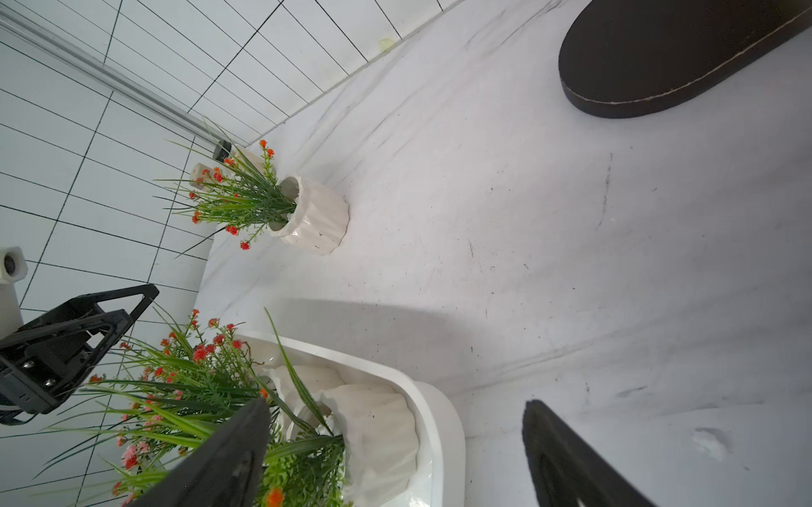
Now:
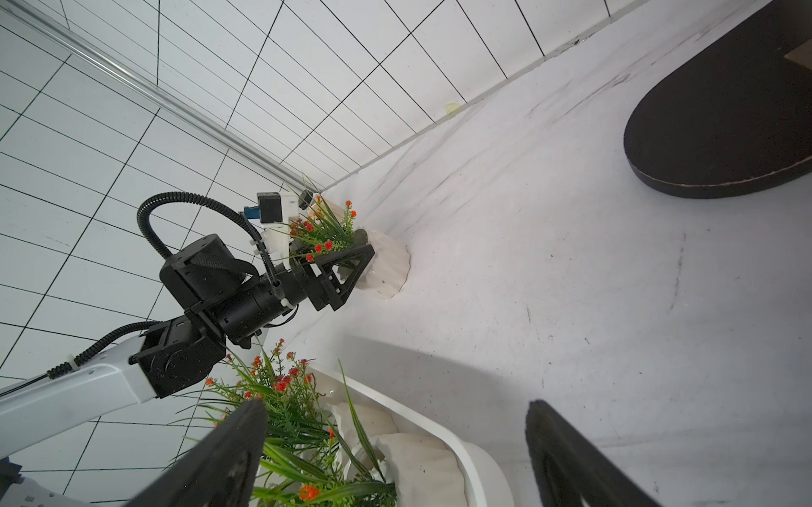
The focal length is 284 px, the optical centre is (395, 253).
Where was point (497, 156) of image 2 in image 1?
[435, 93]
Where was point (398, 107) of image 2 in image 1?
[325, 41]
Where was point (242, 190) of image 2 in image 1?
[139, 144]
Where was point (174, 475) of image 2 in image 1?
on the gripper
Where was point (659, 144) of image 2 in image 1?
[590, 64]
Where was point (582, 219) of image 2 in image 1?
[519, 150]
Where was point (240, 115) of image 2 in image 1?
[123, 45]
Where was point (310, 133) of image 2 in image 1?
[222, 72]
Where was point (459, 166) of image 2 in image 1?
[397, 106]
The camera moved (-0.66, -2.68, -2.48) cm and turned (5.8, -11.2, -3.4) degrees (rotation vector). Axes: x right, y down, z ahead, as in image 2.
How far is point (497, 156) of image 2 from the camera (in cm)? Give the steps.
Match in image 1: (435, 93)
Lens distortion: small, but non-square pixels can throw off triangulation
Depth by eye ≈ 39.6 cm
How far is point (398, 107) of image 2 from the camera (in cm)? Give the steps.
Match in image 1: (325, 41)
Lens distortion: small, but non-square pixels can throw off triangulation
Depth by eye ≈ 56.4 cm
